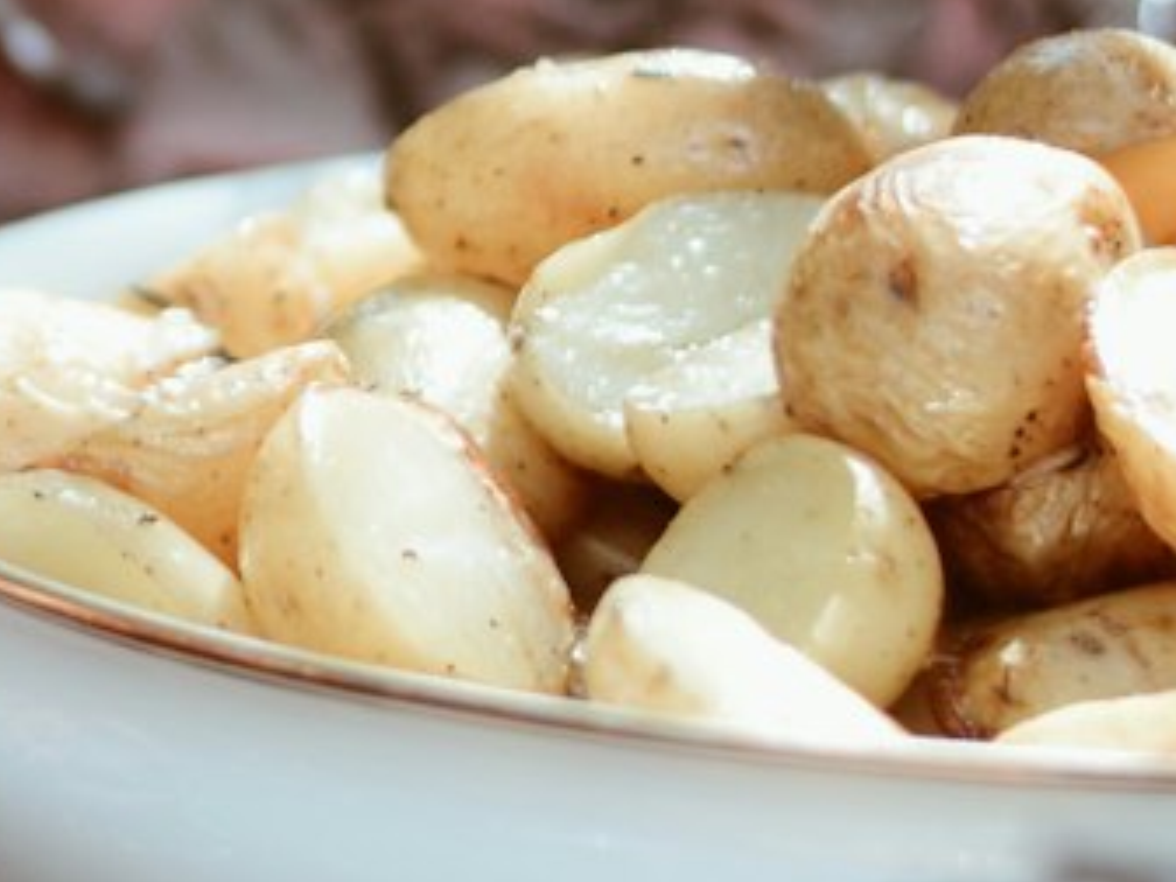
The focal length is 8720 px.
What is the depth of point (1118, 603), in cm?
90.7
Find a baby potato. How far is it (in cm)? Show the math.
Pixel: (603, 152)
Edge pixels: (390, 190), (841, 110)
Size in pixels = sqrt((841 - 390)**2 + (190 - 110)**2) = 458 px
Physical size ~ 5.1 cm
Depth = focal length * physical size / size in pixels = 8720 * 5.1 / 458 = 97.1 cm
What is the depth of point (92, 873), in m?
0.91
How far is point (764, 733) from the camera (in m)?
0.88
